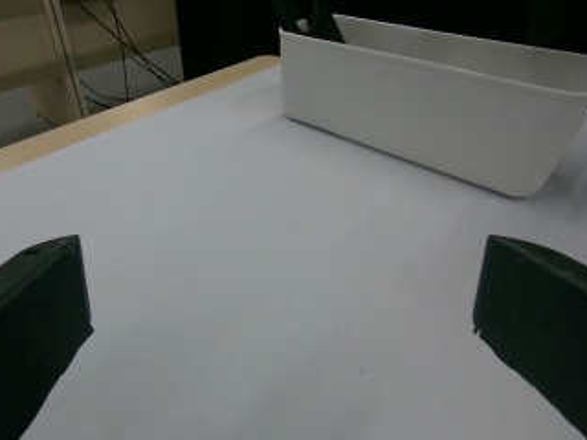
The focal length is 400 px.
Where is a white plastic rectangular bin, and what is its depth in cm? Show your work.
Position in the image: (466, 105)
Edge pixels: (282, 82), (576, 129)
Span in the image = sqrt((576 - 282)**2 + (129 - 82)**2) = 298 px
Physical span ~ 25.7 cm
Distance from the camera = focal length * physical span / span in the image = 400 * 25.7 / 298 = 34.5 cm
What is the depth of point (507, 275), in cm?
8.4
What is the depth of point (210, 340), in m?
0.232
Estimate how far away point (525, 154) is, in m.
0.305
